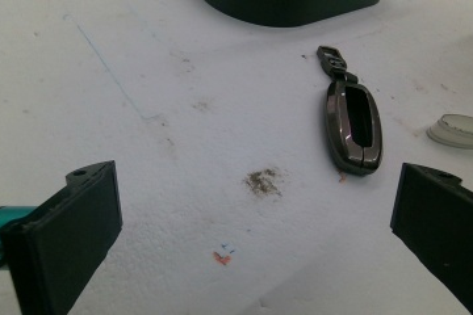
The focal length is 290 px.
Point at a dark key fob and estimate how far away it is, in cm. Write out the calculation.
Position in the image: (351, 117)
Edges: (325, 113), (374, 106)
Apparent span = √((374 - 325)² + (113 - 106)²) = 49 px
Real span ≈ 3.7 cm
Distance = focal length × real span / apparent span = 290 × 3.7 / 49 = 21.9 cm
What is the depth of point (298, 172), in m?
0.19
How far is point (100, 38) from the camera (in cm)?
23.9
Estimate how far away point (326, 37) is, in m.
0.31
